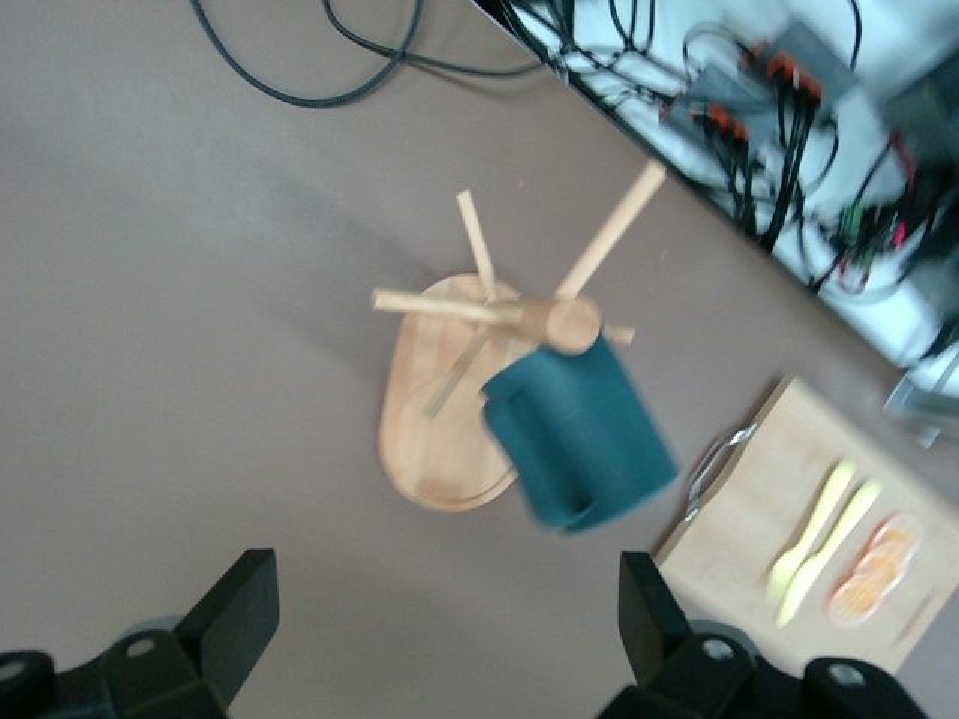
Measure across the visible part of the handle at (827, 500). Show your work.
Physical size ≈ 11.0 cm
Edges: (799, 553), (849, 461)
Size in the image = √((849 − 799)² + (553 − 461)²) = 105 px
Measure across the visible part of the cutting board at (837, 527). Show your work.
Physical size ≈ 24.4 cm
Edges: (756, 641), (888, 457)
Size in the image = √((888 − 756)² + (641 − 457)²) = 226 px
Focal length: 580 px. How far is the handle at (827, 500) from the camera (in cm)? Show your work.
Distance = focal length × physical size ÷ size in the image = 580 × 11.0 ÷ 105 = 60.8 cm
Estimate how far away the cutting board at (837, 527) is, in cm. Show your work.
Distance = focal length × physical size ÷ size in the image = 580 × 24.4 ÷ 226 = 62.6 cm
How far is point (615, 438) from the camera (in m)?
0.286
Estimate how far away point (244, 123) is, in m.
0.486
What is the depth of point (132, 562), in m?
0.506
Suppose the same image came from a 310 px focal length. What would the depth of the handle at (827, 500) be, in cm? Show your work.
Distance = focal length × physical size ÷ size in the image = 310 × 11.0 ÷ 105 = 32.5 cm
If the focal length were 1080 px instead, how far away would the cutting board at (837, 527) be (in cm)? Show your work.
Distance = focal length × physical size ÷ size in the image = 1080 × 24.4 ÷ 226 = 116.6 cm
